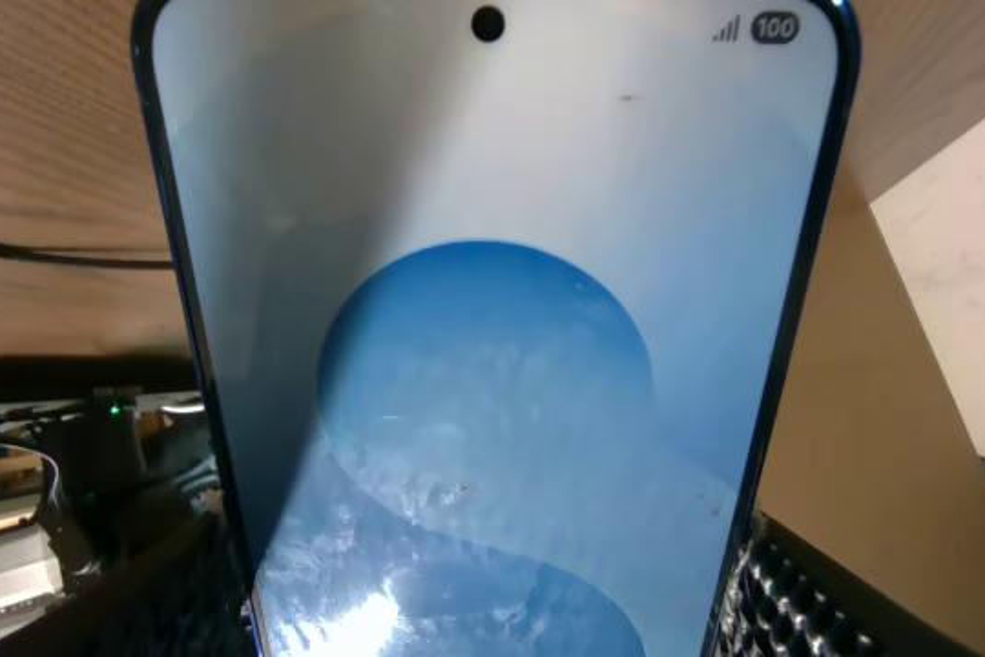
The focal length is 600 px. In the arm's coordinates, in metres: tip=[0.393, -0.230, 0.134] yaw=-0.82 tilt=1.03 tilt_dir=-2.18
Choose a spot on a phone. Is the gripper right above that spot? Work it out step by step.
Phone: at (495, 188)
Going straight down, the gripper lands at: (484, 538)
Error right in the image ≈ 0.016 m
Error up in the image ≈ 0.036 m
Image right, in the arm's axes = (cos(yaw), sin(yaw)) = (cos(-0.82), sin(-0.82)) = (0.682, -0.731)
Image up, in the arm's axes = (-sin(yaw), cos(yaw)) = (0.731, 0.682)
Move = error right × image right + error up × image up = 0.016 × (0.682, -0.731) + 0.036 × (0.731, 0.682) = (0.037, 0.013) m
Target = tip + move = (0.393, -0.230) + (0.037, 0.013) = (0.430, -0.217) m
Length of the move = √(0.037² + 0.013²) = 0.039 m
Lined up (within 0.02 m)? 0.039 ≥ 0.02, so no
